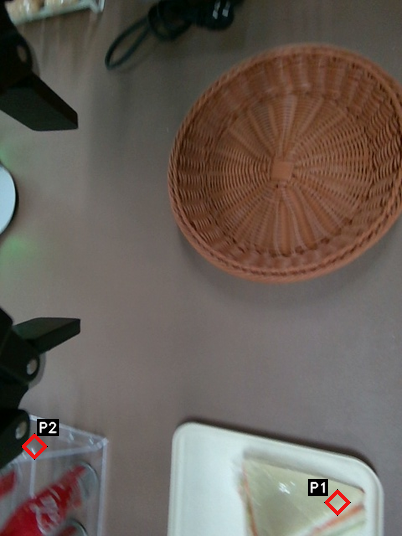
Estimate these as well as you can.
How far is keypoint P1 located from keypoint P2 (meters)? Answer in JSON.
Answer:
{"result_m": 0.490}
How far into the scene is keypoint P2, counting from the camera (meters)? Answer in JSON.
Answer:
{"result_m": 0.568}
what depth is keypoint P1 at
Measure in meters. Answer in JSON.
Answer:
{"result_m": 0.391}
